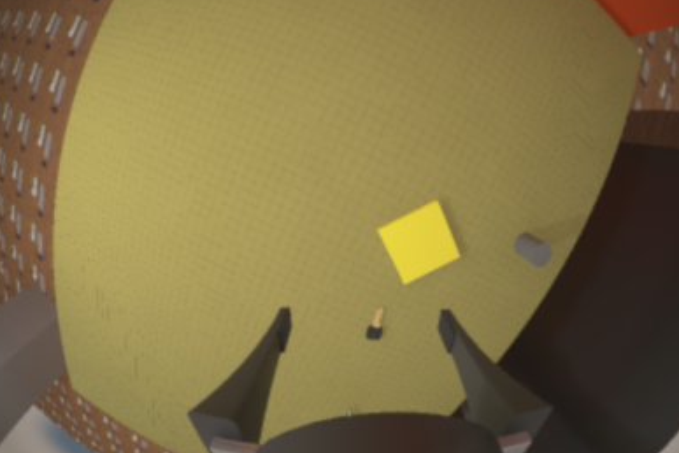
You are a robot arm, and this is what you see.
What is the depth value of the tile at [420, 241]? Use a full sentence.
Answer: The distance between the lens and the tile at [420, 241] is 0.316 meters.
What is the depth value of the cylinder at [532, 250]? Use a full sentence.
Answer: The distance between the lens and the cylinder at [532, 250] is 0.289 meters.
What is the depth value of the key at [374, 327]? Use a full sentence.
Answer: The distance between the lens and the key at [374, 327] is 0.348 meters.
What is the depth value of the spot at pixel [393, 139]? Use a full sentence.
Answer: The distance between the lens and the spot at pixel [393, 139] is 0.290 meters.
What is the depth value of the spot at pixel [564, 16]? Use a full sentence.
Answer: The distance between the lens and the spot at pixel [564, 16] is 0.242 meters.
